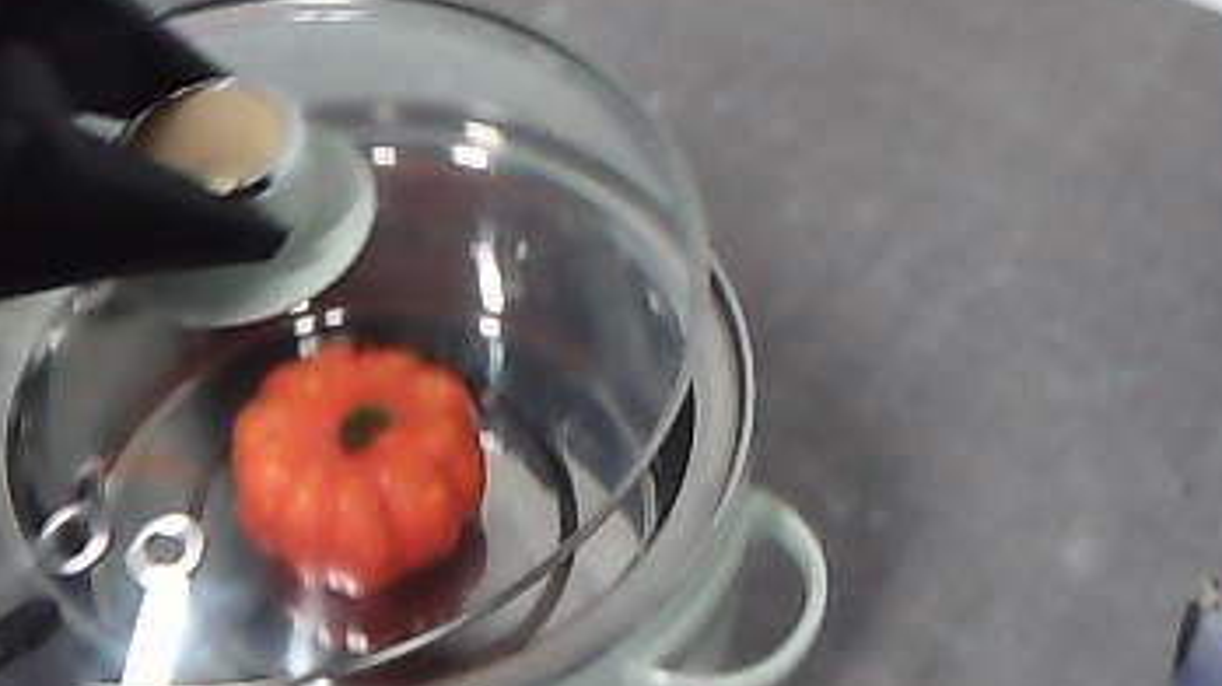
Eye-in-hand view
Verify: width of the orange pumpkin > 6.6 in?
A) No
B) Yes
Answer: A
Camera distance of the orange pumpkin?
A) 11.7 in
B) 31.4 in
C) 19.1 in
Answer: C
